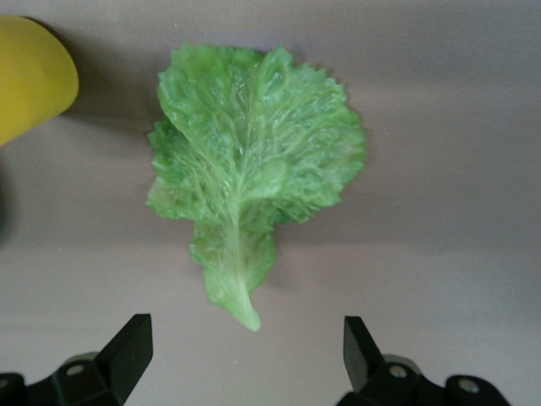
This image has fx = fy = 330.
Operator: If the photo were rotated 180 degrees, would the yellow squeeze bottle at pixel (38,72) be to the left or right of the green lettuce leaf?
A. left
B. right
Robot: B.
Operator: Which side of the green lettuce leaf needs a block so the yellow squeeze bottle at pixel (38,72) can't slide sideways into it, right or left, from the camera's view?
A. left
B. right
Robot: A.
